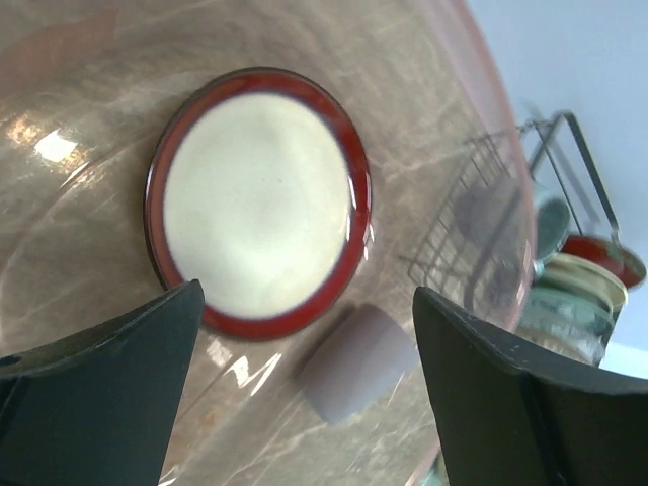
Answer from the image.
**need distance the point at column 49, row 86 to the point at column 619, row 204
(in cm) Reply in plain English.**
In the real scene, the point at column 49, row 86 and the point at column 619, row 204 are separated by 62.4 centimetres, point to point.

**need distance the point at column 311, row 160 to the point at column 500, row 276
(in cm) Reply in plain English.**
In the real scene, the point at column 311, row 160 and the point at column 500, row 276 are separated by 18.7 centimetres, point to point.

**need distance the point at column 212, row 147 to the point at column 446, row 408
(in cm) Reply in plain English.**
In the real scene, the point at column 212, row 147 and the point at column 446, row 408 are separated by 22.1 centimetres, point to point.

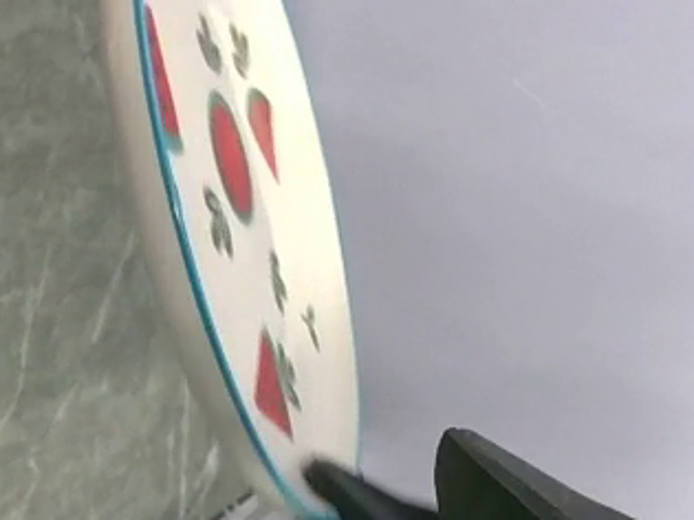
**need distance the point at column 267, row 366 to the point at column 629, row 468
(in cm) Reply in plain English.**
In the real scene, the point at column 267, row 366 and the point at column 629, row 468 are separated by 38.2 centimetres, point to point.

**need distance the point at column 305, row 285 to the point at column 69, row 397
(in cm) Reply in plain English.**
In the real scene, the point at column 305, row 285 and the point at column 69, row 397 are separated by 16.0 centimetres, point to point.

**need distance the point at column 421, row 369 to the point at column 684, row 29
(in cm) Reply in plain English.**
In the real scene, the point at column 421, row 369 and the point at column 684, row 29 are separated by 26.6 centimetres, point to point.

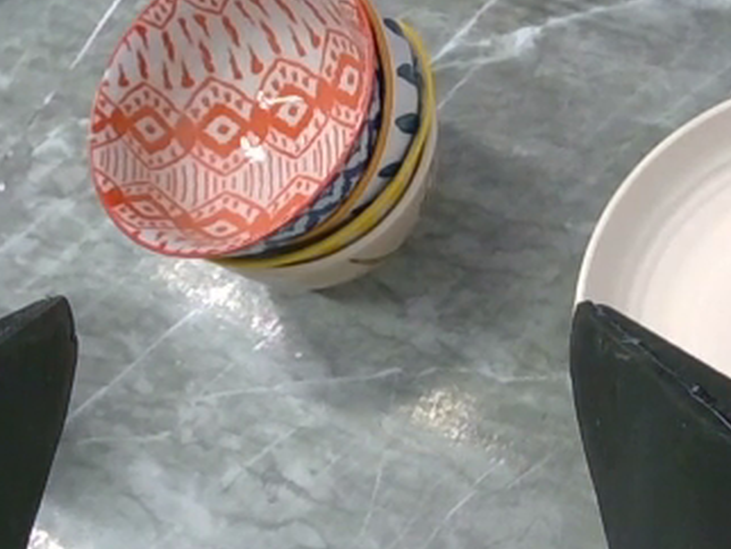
**need distance the point at column 457, row 495 to the point at column 355, row 277
(in cm) Reply in plain English.**
In the real scene, the point at column 457, row 495 and the point at column 355, row 277 are separated by 9.3 centimetres, point to point.

**need distance the point at column 700, row 225 to the point at column 450, row 429
(in cm) Reply in plain English.**
In the real scene, the point at column 700, row 225 and the point at column 450, row 429 are separated by 12.5 centimetres, point to point.

**need distance the point at column 691, row 534 to the point at column 421, row 71
(in cm) Reply in plain English.**
In the real scene, the point at column 691, row 534 and the point at column 421, row 71 are separated by 25.1 centimetres, point to point.

